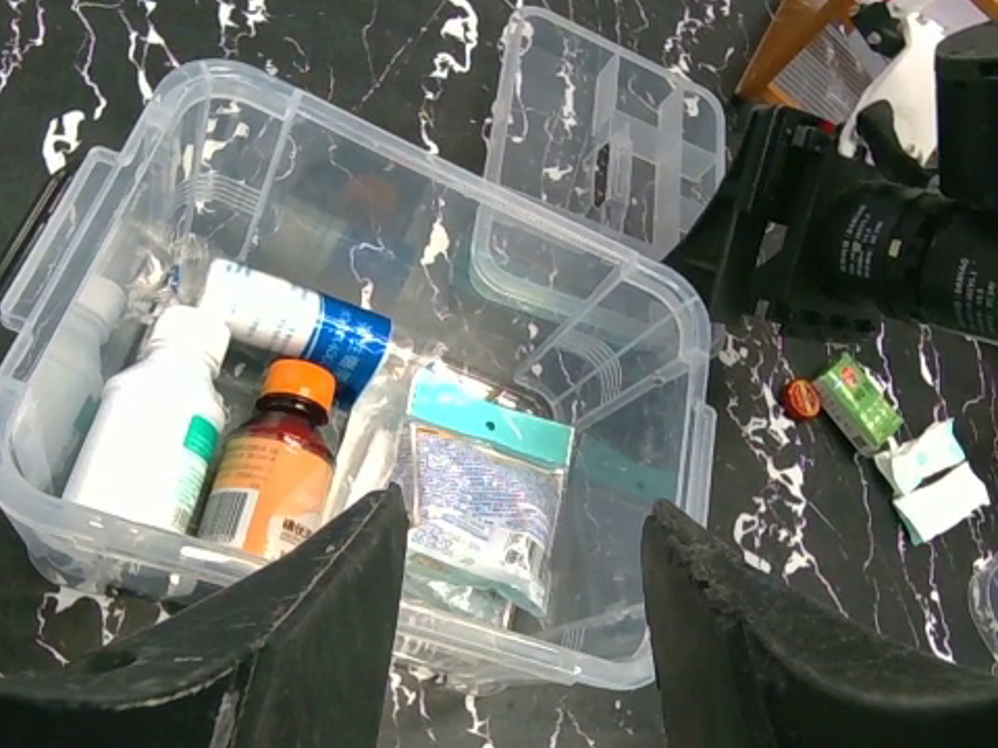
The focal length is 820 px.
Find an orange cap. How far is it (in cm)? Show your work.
Pixel: (298, 379)
Edge pixels: (269, 374), (334, 389)
Span in the image = √((334 - 269)² + (389 - 374)²) = 67 px
True span ≈ 2.7 cm
Distance from the camera = focal length · true span / span in the image = 820 · 2.7 / 67 = 33.0 cm
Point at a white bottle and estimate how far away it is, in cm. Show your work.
Pixel: (150, 447)
Edge pixels: (103, 394), (219, 434)
Span in the image = √((219 - 103)² + (434 - 394)²) = 123 px
True span ≈ 4.3 cm
Distance from the camera = focal length · true span / span in the image = 820 · 4.3 / 123 = 28.7 cm
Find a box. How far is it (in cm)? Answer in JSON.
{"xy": [238, 163], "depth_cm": 29.3}
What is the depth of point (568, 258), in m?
0.318
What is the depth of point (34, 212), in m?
0.344
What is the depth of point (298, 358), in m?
0.348
